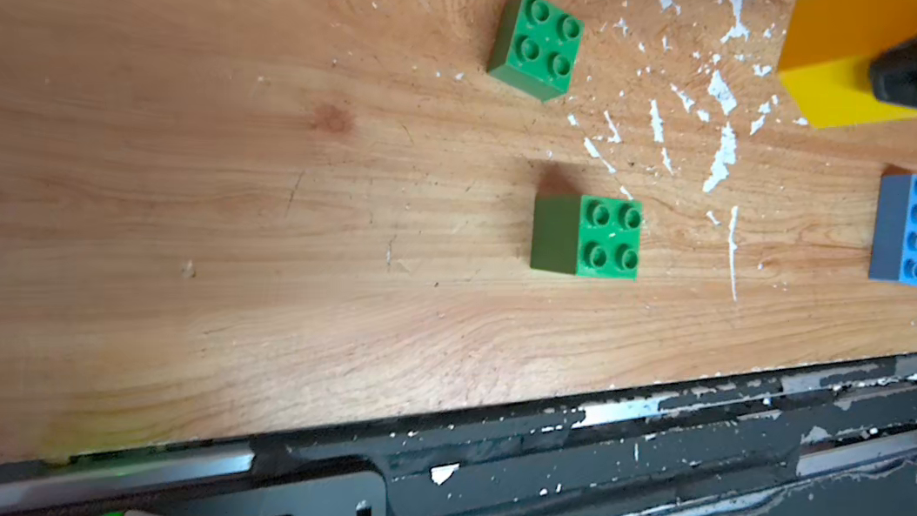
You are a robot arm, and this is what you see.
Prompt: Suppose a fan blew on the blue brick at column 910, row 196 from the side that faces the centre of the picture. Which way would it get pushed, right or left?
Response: right

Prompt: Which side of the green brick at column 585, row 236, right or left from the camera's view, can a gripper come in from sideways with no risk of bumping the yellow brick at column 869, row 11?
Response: left

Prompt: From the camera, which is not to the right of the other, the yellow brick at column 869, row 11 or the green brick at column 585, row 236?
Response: the green brick

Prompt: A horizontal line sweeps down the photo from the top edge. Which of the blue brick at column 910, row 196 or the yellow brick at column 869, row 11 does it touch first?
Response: the yellow brick

